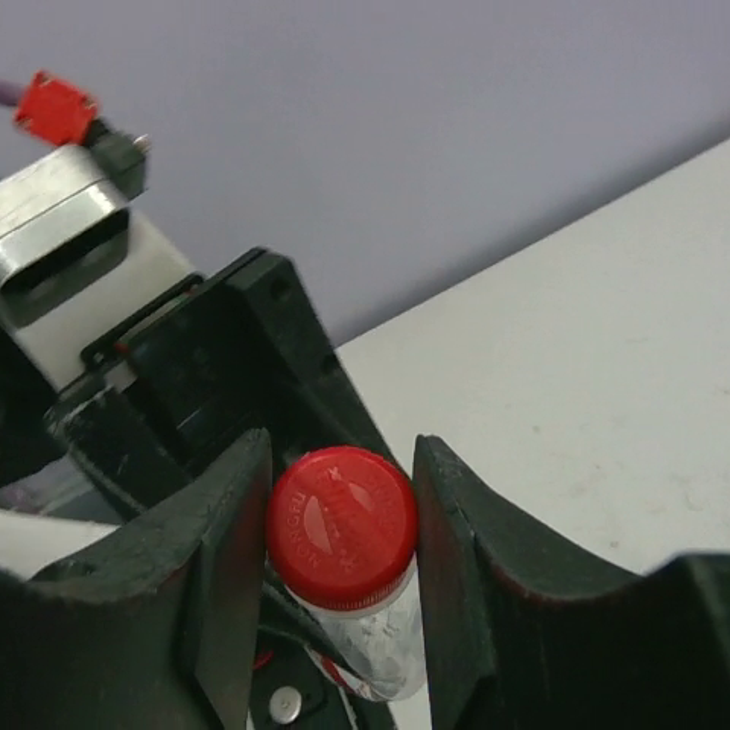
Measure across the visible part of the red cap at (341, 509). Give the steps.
True size ≈ 3.2 cm
Edges: (341, 446), (341, 610)
Size in pixels = 610 − 446 = 164 px
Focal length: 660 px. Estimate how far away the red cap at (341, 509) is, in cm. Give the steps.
Depth = focal length × true size / size in pixels = 660 × 3.2 / 164 = 12.9 cm
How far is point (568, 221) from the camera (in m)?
0.826
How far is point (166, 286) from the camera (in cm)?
22.3
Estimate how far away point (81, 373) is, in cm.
21.0
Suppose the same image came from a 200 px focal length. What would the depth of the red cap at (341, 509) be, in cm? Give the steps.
Depth = focal length × true size / size in pixels = 200 × 3.2 / 164 = 3.9 cm
